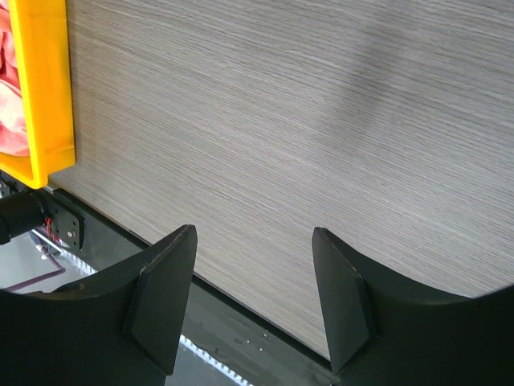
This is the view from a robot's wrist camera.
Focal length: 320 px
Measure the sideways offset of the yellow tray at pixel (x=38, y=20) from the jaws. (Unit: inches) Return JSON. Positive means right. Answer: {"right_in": -8.7}
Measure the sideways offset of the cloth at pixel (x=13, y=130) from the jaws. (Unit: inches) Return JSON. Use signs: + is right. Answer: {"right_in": -12.5}
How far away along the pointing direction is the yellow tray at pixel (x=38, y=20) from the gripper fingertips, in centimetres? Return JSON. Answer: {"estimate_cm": 25.1}
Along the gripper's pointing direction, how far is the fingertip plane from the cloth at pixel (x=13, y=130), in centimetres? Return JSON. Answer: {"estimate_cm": 23.7}
